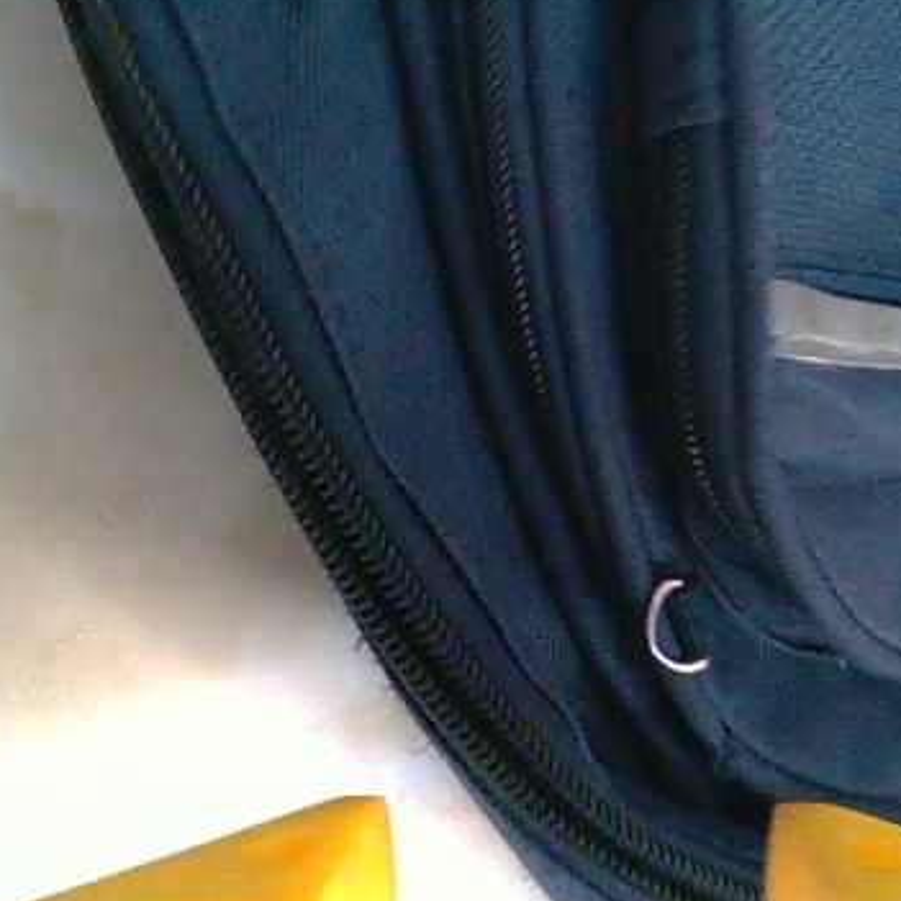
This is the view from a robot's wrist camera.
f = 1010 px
Vertical direction in the photo, the backpack @ <799, 309> to the zipper @ <432, 666>: down.
To line the backpack @ <799, 309> up with the gripper, the robot's other arm would have to move it in this image to the left.
The side of the image the zipper @ <432, 666> must move toward to reach the backpack @ <799, 309> is the right.
